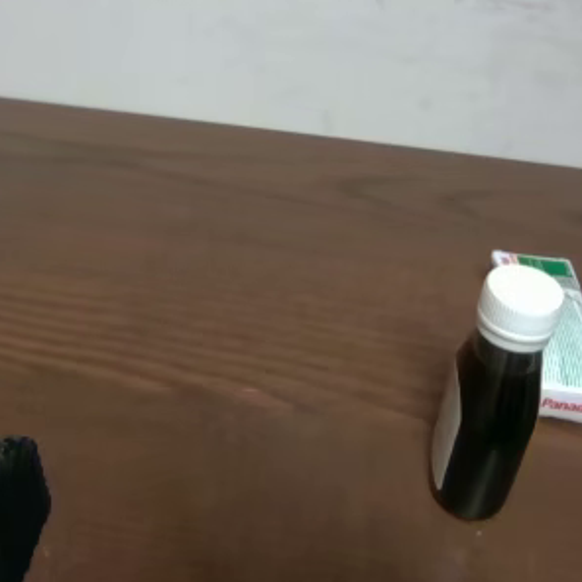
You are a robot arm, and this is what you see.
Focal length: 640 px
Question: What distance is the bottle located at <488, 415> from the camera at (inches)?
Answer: I'd estimate 9.7 in.

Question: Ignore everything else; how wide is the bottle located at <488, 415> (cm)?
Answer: Somewhere near 3.6 cm.

